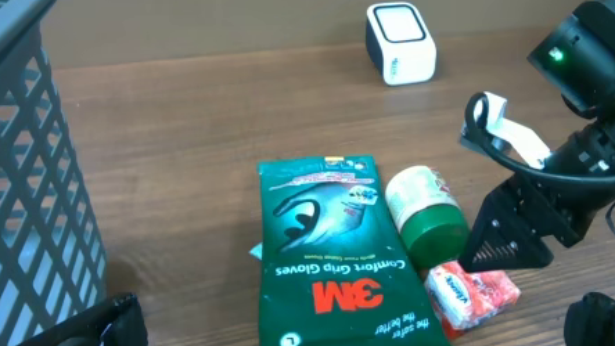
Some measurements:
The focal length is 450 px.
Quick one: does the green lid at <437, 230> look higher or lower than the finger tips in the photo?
higher
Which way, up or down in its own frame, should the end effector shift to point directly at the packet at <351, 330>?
down
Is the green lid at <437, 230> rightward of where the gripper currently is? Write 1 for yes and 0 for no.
1
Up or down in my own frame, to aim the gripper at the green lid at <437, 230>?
down
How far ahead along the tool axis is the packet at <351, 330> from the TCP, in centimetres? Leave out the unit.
17.6
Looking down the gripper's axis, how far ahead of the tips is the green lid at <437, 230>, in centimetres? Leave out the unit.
27.6
